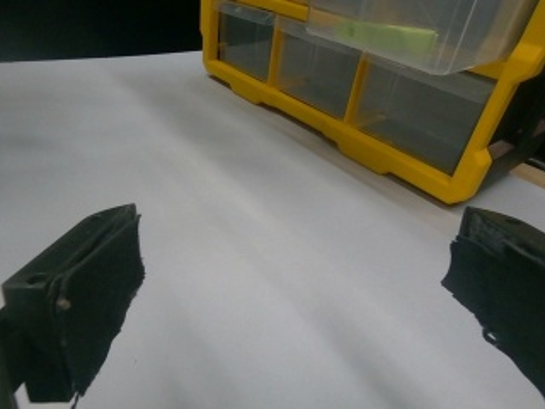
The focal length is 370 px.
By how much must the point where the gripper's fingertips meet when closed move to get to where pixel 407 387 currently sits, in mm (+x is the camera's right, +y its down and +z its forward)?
(61, 83, 70)

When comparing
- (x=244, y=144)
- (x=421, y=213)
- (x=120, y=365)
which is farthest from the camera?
(x=244, y=144)

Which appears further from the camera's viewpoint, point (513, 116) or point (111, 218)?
point (513, 116)

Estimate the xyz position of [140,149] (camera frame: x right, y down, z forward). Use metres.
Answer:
(-0.123, -0.052, 0.340)

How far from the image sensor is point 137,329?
0.616 ft

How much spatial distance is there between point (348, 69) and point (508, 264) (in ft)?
1.069

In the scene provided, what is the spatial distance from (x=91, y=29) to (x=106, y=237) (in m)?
0.589

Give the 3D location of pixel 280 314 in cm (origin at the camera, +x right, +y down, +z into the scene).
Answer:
(0.4, 6.1, 20.8)

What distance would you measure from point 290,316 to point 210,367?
5.3 cm

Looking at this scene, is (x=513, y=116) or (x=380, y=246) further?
(x=513, y=116)

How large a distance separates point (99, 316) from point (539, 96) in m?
0.353

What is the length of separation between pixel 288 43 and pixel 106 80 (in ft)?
0.802

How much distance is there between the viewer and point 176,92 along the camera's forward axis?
46.7cm

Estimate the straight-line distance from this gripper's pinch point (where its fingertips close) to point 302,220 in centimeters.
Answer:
17.0

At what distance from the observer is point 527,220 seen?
323mm

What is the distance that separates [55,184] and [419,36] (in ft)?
0.894

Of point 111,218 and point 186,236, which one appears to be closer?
point 111,218

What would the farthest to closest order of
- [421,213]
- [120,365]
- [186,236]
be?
[421,213], [186,236], [120,365]

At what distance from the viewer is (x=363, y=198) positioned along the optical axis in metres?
0.318

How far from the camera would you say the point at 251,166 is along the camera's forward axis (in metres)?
0.339

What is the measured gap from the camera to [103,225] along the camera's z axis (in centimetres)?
8.3

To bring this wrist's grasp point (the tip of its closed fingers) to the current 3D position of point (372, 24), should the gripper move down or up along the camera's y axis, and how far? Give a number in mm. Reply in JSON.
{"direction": "up", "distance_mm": 119}

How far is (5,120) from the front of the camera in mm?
352

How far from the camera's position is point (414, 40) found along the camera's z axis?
0.712 feet

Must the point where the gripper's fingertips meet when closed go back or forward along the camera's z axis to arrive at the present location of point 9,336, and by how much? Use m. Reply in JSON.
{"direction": "back", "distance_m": 0.051}

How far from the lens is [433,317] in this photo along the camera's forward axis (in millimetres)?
221

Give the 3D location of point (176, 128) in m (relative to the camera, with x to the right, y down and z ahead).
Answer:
(-0.101, -0.079, 0.383)
